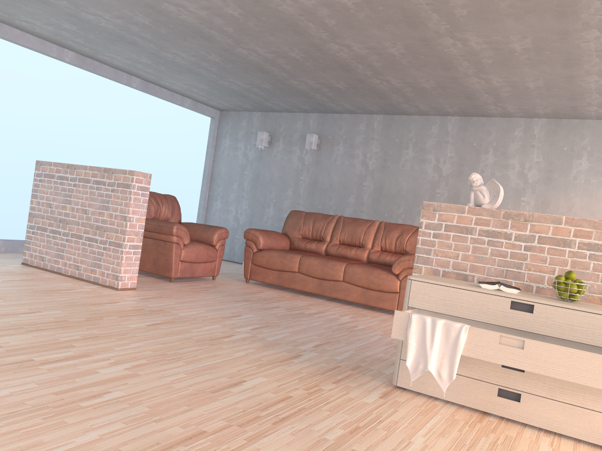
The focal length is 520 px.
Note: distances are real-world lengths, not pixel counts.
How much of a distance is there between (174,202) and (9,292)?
2.65m

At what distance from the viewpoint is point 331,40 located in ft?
15.3

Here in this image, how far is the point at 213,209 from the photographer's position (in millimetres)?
8732

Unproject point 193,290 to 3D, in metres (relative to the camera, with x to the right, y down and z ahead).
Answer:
(-1.06, 0.64, 5.13)

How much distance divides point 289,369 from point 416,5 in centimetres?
267

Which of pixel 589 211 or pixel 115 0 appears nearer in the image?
pixel 115 0

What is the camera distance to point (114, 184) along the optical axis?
4646 mm

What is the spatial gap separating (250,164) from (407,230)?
329 centimetres

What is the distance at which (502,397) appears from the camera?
8.36 feet

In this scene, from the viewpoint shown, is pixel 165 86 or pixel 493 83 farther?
pixel 165 86

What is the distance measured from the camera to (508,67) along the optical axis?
4718 mm

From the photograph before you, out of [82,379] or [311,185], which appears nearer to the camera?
[82,379]

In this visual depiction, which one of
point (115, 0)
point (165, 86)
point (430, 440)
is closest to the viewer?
point (430, 440)

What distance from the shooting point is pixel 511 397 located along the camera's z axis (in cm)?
255

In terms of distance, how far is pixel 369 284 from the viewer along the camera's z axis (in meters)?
5.41

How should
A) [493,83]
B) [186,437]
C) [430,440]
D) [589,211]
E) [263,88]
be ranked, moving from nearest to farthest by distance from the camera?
[186,437] → [430,440] → [493,83] → [589,211] → [263,88]

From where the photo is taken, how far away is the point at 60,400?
6.67 ft

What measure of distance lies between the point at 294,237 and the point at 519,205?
9.19 ft

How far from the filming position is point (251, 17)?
4.39m

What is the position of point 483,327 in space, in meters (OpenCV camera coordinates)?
(0.96, 0.54, 2.74)

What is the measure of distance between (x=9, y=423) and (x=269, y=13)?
11.6ft

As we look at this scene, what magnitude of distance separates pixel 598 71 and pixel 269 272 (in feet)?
12.5

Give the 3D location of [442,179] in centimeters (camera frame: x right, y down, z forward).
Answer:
(187, -61, 688)
